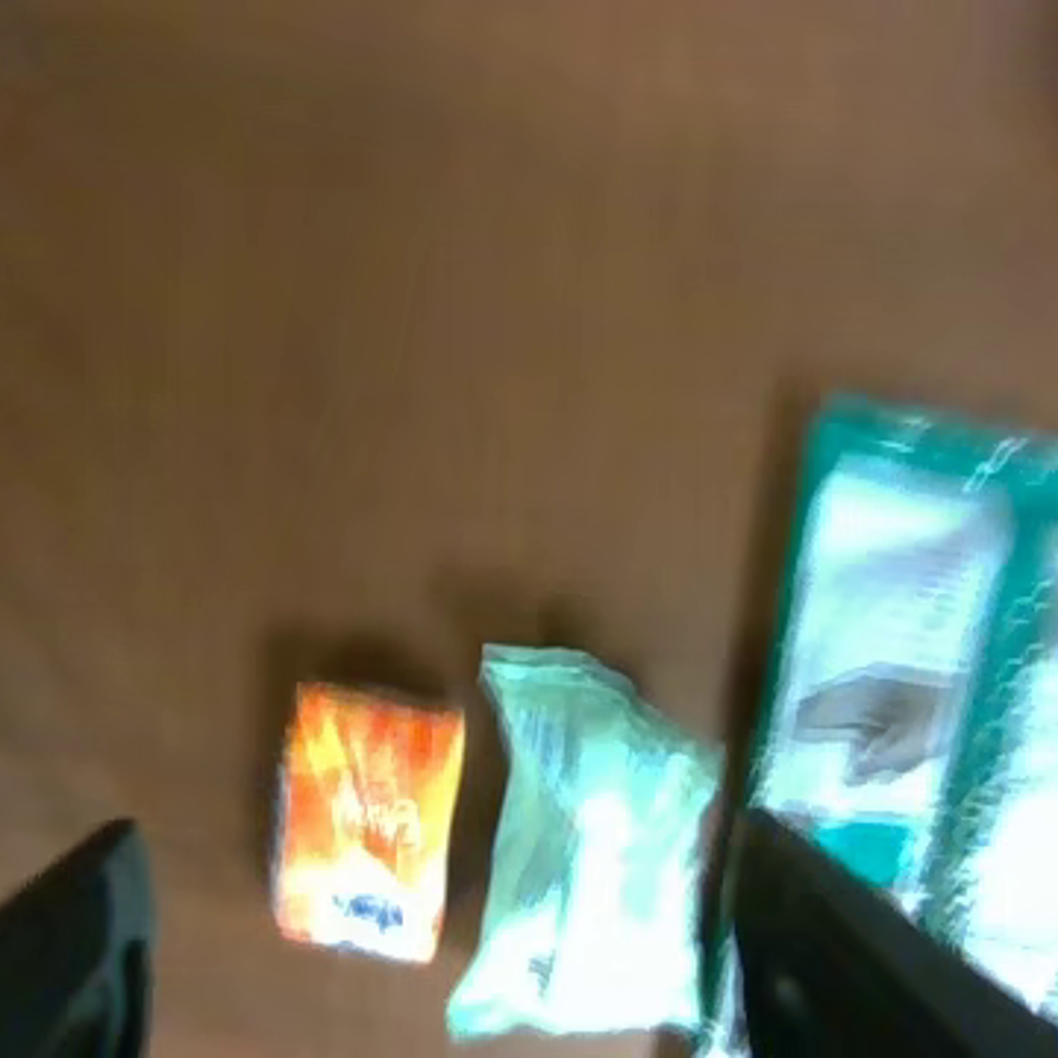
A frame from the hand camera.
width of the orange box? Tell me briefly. Measured across, the orange box comes to 52 millimetres.
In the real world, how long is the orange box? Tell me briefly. The estimate for the length of the orange box is 80 millimetres.
